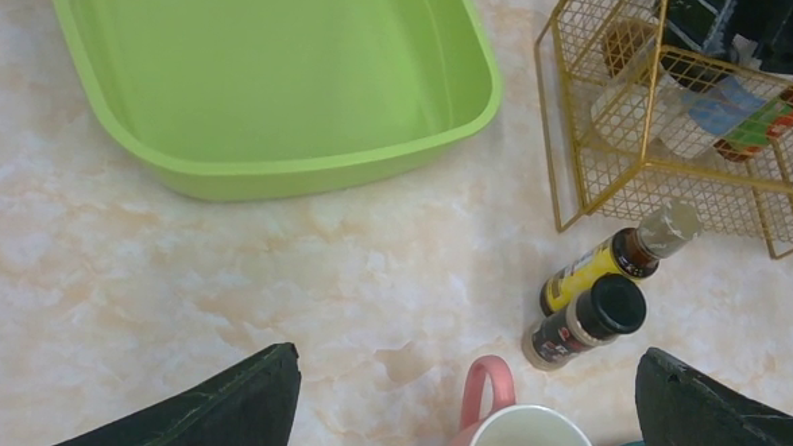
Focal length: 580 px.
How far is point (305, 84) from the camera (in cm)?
46.9
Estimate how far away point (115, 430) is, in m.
0.092
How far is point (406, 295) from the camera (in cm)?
43.5
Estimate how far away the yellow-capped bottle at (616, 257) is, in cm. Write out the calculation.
Physical size: about 2.9 cm
Edge pixels: (607, 240), (628, 277)
Apparent size = sqrt((628 - 607)^2 + (277 - 240)^2) = 43 px
Distance = focal length * physical size / apparent size = 580 * 2.9 / 43 = 39.1 cm
